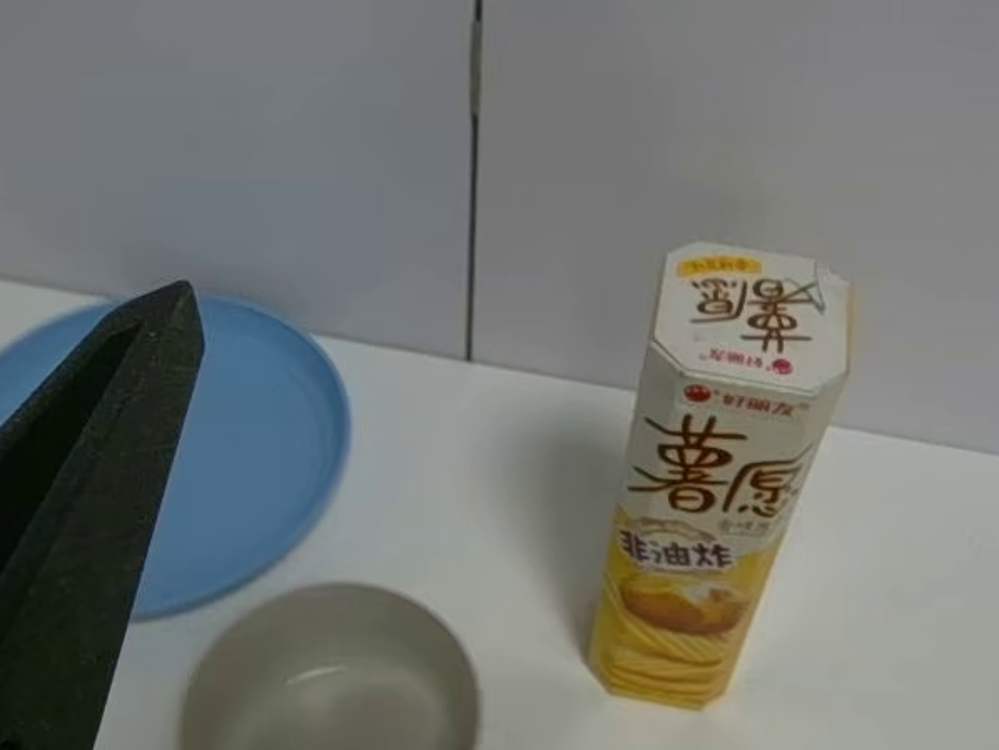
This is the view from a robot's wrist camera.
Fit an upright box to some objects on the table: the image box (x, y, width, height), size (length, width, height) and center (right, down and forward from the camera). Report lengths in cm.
yellow snack box: [590, 244, 260, 464]; [5.7, 5.0, 22.2]; [7.3, 5.8, 40.8] cm

